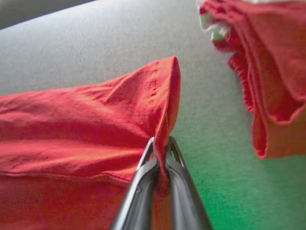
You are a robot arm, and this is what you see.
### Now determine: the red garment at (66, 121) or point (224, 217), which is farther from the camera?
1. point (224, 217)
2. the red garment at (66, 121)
2. the red garment at (66, 121)

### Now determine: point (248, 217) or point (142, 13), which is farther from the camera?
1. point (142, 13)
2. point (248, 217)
1. point (142, 13)

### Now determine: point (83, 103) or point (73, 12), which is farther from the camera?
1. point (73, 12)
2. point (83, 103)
1. point (73, 12)

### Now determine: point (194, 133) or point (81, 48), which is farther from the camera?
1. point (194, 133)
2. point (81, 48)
2. point (81, 48)

